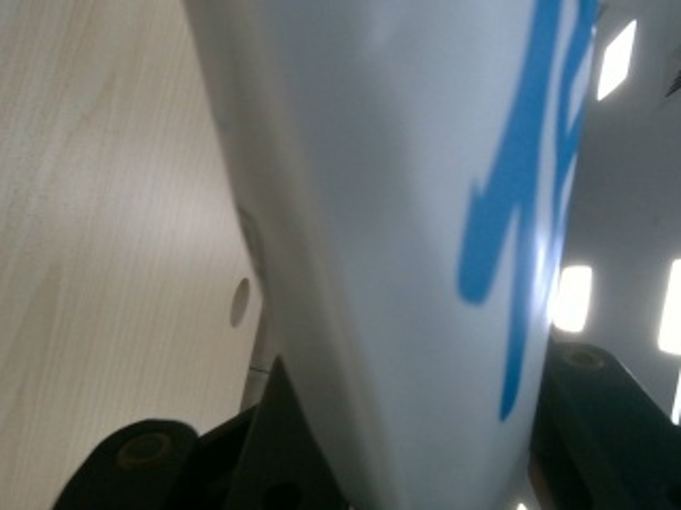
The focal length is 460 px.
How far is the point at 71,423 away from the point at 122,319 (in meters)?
0.058

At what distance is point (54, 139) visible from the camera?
0.191 m

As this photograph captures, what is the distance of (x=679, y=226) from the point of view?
206.4cm

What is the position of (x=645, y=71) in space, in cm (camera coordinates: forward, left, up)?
(225.9, -157.8, 95.2)

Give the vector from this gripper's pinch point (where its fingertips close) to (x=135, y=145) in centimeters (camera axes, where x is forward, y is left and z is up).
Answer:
(13.5, 12.3, 6.3)

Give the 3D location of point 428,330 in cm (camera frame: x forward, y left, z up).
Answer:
(5.1, -1.0, -0.8)

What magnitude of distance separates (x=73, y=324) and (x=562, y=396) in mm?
230

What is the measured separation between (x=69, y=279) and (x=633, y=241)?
2.604m

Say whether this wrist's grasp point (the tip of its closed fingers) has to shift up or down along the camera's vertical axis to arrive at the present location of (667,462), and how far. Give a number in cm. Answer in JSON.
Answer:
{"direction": "down", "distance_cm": 1.9}

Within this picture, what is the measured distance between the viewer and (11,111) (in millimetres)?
170

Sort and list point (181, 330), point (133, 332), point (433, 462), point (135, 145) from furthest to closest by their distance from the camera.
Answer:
point (181, 330) > point (133, 332) > point (135, 145) > point (433, 462)

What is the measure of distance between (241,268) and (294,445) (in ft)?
1.395

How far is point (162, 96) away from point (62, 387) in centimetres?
15.9

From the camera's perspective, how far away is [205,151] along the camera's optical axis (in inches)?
13.01

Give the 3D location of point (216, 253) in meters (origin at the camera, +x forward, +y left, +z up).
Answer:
(0.397, 0.103, 0.001)

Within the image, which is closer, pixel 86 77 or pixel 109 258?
pixel 86 77

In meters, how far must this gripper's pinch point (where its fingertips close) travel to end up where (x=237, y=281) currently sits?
0.379

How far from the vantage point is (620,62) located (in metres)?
2.328

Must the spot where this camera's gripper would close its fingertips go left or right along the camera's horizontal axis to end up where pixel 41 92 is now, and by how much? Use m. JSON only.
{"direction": "left", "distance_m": 0.128}

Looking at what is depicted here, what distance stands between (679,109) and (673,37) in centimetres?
37.4

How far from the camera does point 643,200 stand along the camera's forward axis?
7.305 feet

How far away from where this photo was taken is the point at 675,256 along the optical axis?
2.066 m

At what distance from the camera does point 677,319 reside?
2.022 m

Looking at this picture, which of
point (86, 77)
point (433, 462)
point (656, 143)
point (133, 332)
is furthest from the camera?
point (656, 143)

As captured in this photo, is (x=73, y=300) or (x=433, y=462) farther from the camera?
(x=73, y=300)

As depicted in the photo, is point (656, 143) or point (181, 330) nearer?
point (181, 330)

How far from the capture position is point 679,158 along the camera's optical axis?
2.099m
